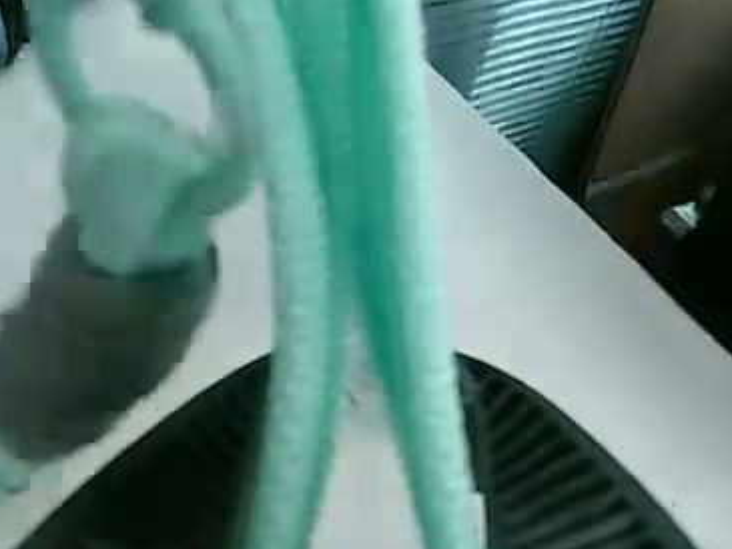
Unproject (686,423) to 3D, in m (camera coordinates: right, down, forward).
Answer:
(0.168, 0.078, 0.485)

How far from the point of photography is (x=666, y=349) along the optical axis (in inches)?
20.28

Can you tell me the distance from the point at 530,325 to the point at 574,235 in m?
0.082

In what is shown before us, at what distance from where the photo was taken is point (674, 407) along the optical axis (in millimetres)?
490

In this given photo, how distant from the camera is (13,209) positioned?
0.451m

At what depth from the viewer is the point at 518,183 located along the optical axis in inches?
22.92

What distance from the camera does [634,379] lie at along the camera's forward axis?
49.8 cm

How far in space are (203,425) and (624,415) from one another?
1.331 ft

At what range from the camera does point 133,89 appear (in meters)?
0.542

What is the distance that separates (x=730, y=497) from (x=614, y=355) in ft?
0.299

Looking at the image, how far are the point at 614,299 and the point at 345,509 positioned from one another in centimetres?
22.0

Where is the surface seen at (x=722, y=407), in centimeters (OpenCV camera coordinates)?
(19.2, 7.1, 49.5)

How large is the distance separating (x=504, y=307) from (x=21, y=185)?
0.266 metres

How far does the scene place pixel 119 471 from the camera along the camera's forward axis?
10.3 centimetres

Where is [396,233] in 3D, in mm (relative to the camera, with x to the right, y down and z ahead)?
(3, -5, 103)

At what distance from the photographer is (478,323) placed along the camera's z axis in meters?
0.502

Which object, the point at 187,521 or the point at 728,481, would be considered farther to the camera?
the point at 728,481

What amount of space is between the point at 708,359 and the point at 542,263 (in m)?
0.106

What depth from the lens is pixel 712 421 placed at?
489 millimetres
